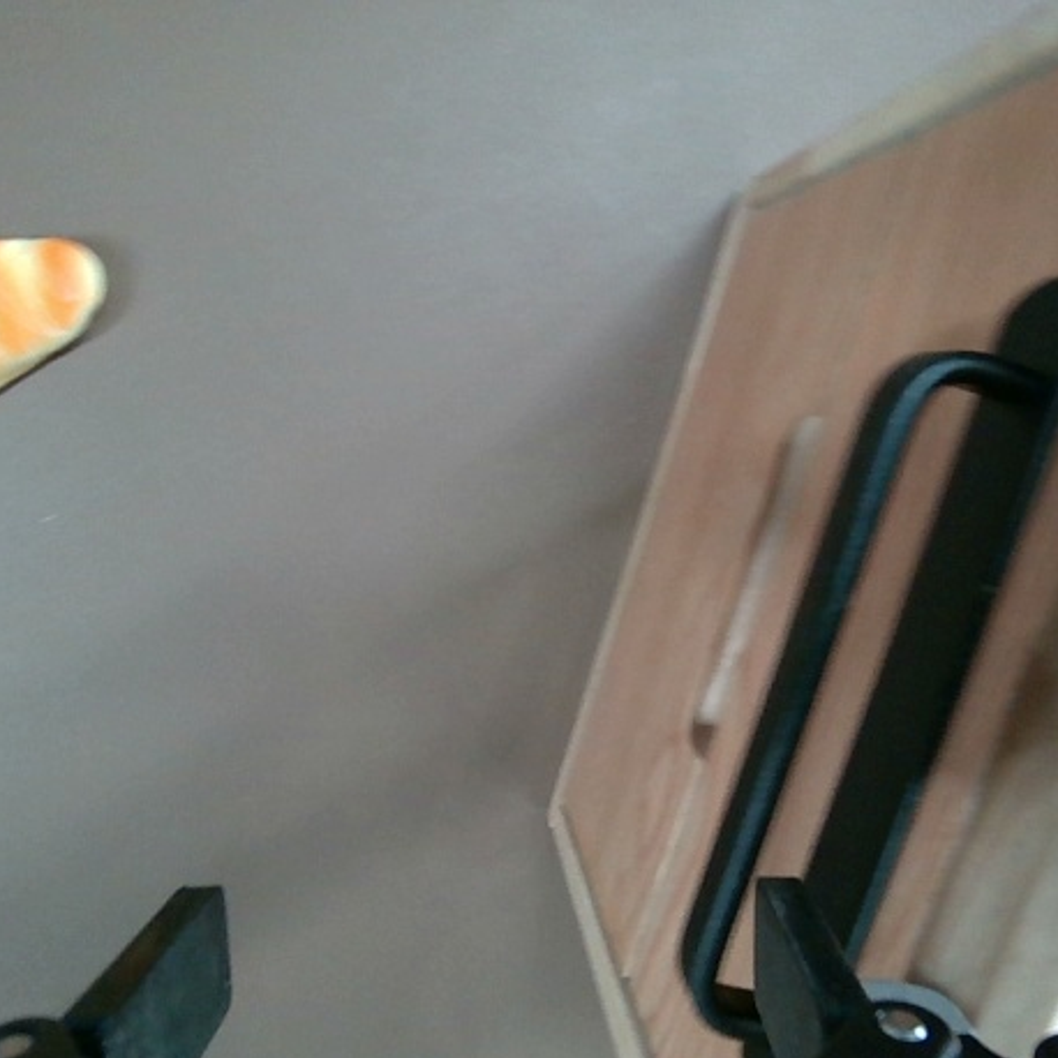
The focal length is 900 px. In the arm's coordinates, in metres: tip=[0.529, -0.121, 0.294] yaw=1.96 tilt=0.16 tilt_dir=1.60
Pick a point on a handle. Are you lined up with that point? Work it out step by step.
Handle: at (1019, 382)
Spot straight below the gripper: (438, 551)
Error right in the picture ~ 0.115 m
Error up in the picture ~ 0.083 m
Picture right, in the arm's axes = (cos(yaw), sin(yaw)) = (cos(1.96), sin(1.96)) = (-0.379, 0.925)
Picture up, in the arm's axes = (-sin(yaw), cos(yaw)) = (-0.925, -0.379)
Move = error right * picture right + error up * picture up = 0.115 * (-0.379, 0.925) + 0.083 * (-0.925, -0.379) = (-0.120, 0.075) m
New position = tip + move = (0.529, -0.121) + (-0.120, 0.075) = (0.409, -0.046) m
Length of the move = sqrt((-0.120)**2 + 0.075**2) = 0.142 m
Lined up (within 0.02 m)? 0.142 >= 0.02, so no
